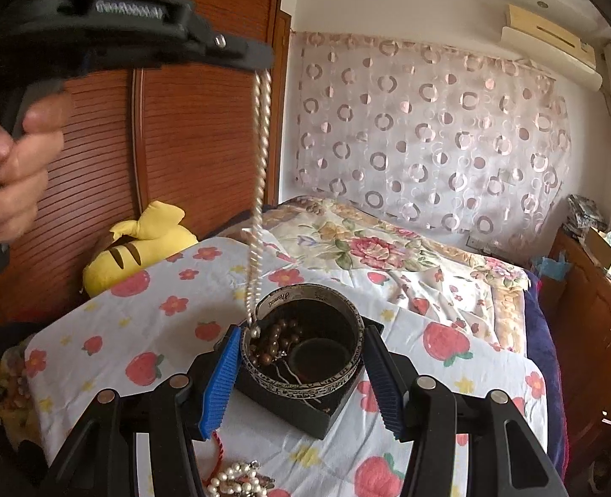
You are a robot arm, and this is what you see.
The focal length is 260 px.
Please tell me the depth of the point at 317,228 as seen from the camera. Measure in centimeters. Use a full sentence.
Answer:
The point at 317,228 sits 121.8 cm from the camera.
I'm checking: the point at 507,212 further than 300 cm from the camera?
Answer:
no
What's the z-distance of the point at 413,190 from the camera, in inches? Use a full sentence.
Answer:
From the viewpoint of this photo, the point at 413,190 is 74.1 in away.
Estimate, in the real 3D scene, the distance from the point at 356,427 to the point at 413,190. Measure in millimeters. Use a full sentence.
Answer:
The direct distance between the point at 356,427 and the point at 413,190 works out to 1957 mm.
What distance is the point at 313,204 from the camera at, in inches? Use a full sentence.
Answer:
From the lens, the point at 313,204 is about 55.0 in away.
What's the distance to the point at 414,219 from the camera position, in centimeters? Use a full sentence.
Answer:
In camera coordinates, the point at 414,219 has a depth of 196.1 cm.
